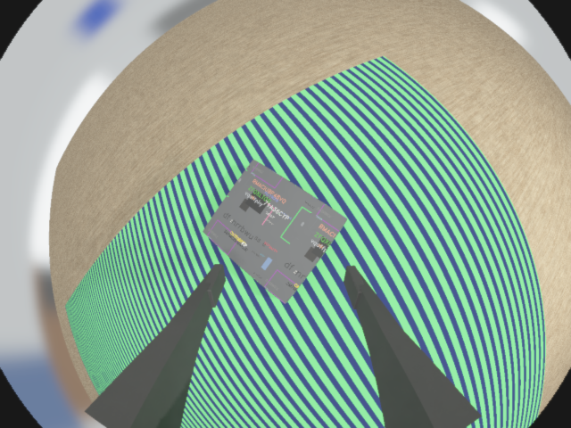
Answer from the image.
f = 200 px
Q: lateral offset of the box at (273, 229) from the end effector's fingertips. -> Left 0.5 inches.
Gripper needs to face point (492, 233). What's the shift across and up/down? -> Right 11.0 inches and up 0.1 inches.
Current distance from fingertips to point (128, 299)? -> Around 14.0 inches.
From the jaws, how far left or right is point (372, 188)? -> Right 4.0 inches.
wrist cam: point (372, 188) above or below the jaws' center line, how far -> Up 1.5 inches.
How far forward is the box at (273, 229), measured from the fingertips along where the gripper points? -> Around 3.4 inches.
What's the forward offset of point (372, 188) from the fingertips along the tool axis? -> Around 4.2 inches.
